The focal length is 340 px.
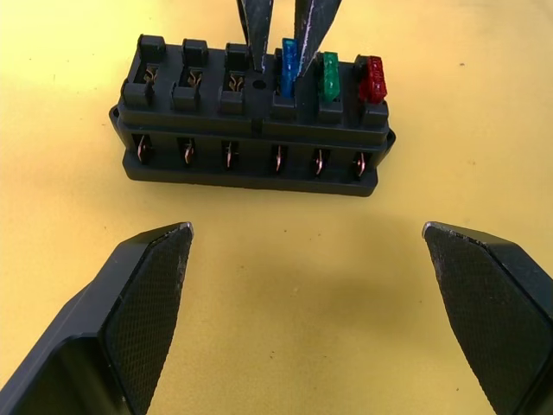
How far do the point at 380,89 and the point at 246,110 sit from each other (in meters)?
0.047

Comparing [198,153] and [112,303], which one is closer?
[112,303]

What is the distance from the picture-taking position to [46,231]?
12.2 centimetres

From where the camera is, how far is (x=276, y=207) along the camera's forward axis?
13.7 cm

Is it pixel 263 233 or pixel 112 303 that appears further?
pixel 263 233

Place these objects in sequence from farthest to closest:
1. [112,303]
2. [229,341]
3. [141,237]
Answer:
[229,341]
[141,237]
[112,303]

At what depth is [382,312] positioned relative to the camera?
0.119 m

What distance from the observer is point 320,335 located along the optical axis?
4.57 inches

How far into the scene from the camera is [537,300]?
0.198 feet

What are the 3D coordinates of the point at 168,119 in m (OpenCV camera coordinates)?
(-0.037, -0.030, 0.118)

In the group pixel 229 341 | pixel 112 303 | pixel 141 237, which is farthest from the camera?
pixel 229 341

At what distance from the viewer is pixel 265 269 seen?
125 mm

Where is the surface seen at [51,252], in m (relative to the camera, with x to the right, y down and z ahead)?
(-0.078, 0.016, 0.118)

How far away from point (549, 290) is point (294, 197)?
9.1 cm

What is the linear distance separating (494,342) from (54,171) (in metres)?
0.154

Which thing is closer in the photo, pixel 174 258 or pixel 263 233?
pixel 174 258

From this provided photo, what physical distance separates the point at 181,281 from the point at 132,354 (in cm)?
3.0

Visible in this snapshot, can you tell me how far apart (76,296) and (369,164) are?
10.5cm

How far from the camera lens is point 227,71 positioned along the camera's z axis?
0.422ft

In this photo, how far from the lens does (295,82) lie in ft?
0.409

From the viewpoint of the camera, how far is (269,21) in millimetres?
113

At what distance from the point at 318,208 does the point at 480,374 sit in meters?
0.079

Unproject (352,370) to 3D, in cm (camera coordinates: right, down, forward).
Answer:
(2.6, 5.4, 11.2)
